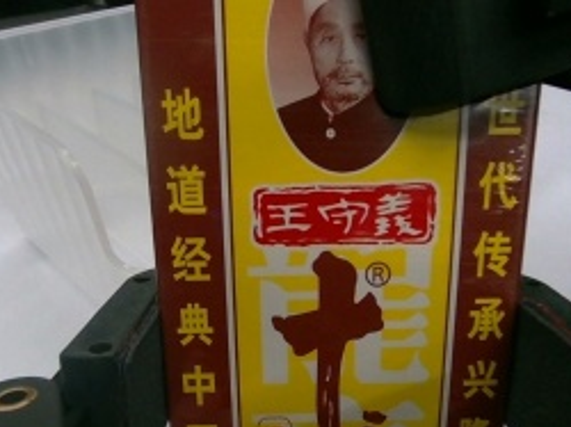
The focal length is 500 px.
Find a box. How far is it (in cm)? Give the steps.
Position in the image: (339, 211)
Opposite edges: (158, 274), (517, 274)
Size in pixels = 517 - 158 = 359 px
True size ~ 5.3 cm
Depth = focal length * true size / size in pixels = 500 * 5.3 / 359 = 7.4 cm
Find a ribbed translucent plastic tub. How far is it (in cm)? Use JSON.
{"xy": [39, 78], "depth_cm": 23.3}
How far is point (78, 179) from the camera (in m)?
0.148
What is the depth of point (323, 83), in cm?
6.7
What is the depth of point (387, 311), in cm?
7.4
